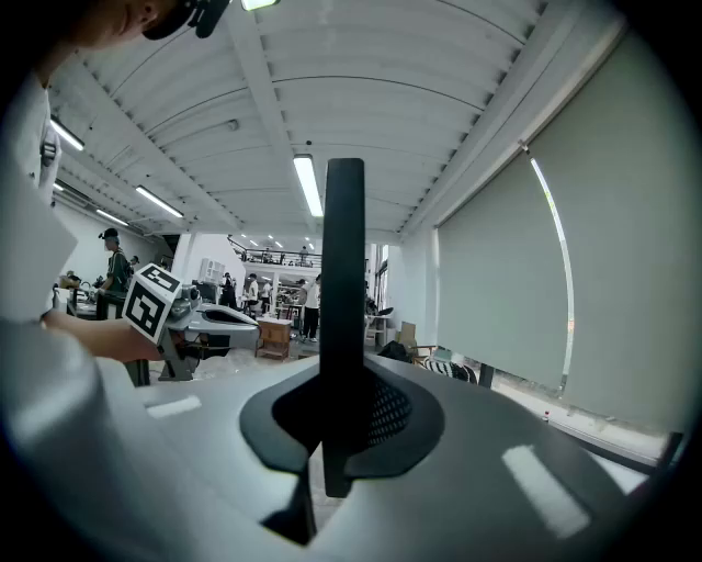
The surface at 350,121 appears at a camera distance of 1.257 meters.
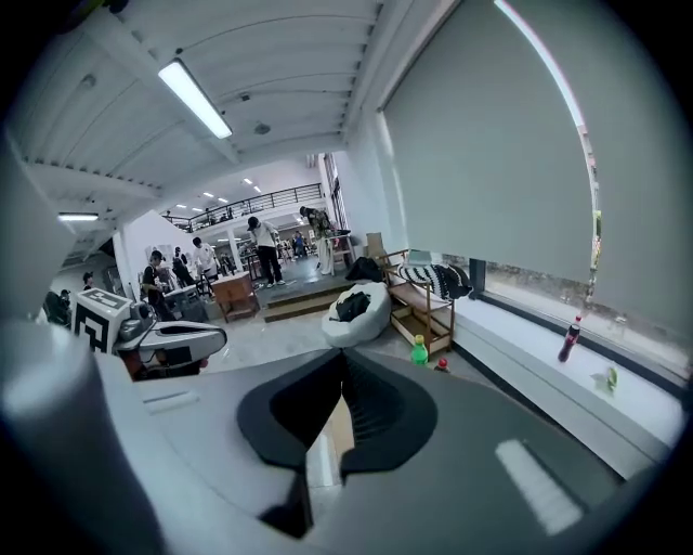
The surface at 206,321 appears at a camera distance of 2.739 meters.
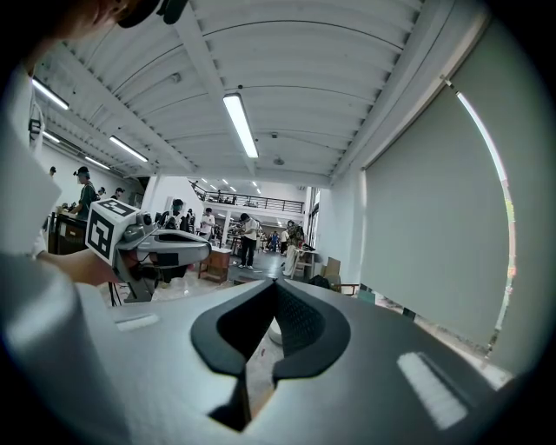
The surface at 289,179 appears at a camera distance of 3.171 meters.
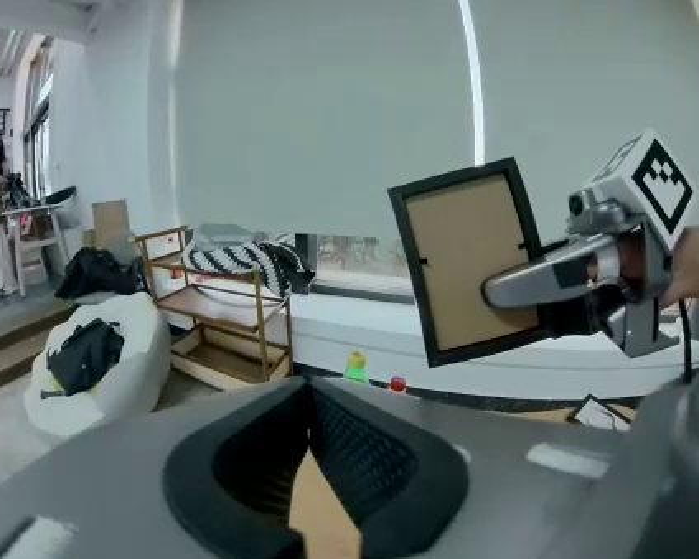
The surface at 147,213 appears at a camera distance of 1.257 meters.
